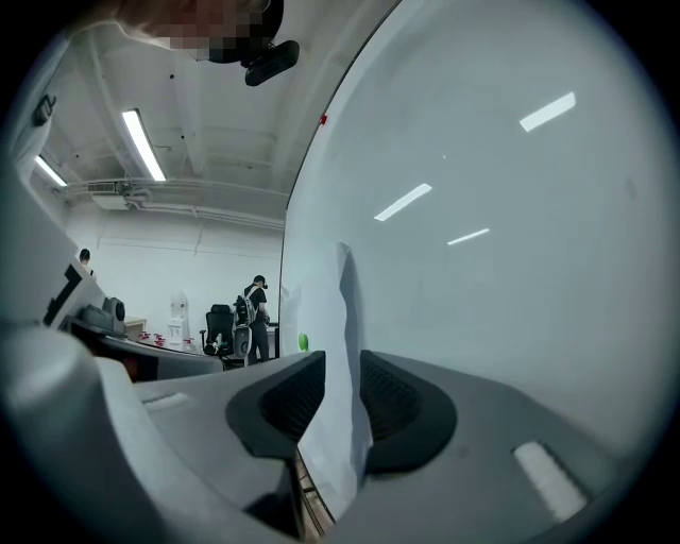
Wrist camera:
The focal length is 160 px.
Taking depth into account, point [282, 339] and point [328, 225] are 47.6 centimeters apart.
Point [328, 225] sits 19.6 centimeters from the camera.
The estimated depth of point [296, 276] from the camera is 34.2 centimeters.
